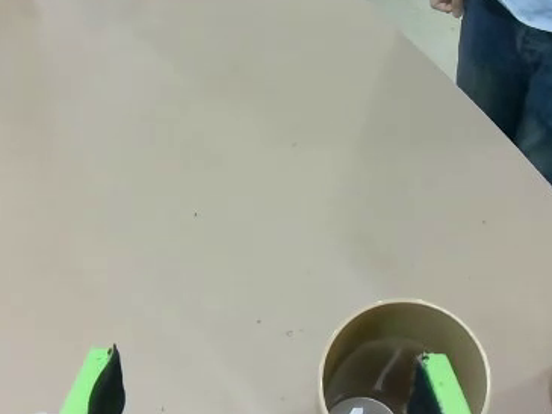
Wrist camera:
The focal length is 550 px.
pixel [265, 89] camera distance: 57 cm.
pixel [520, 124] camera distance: 84 cm.
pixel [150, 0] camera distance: 67 cm.
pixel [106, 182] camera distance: 50 cm.
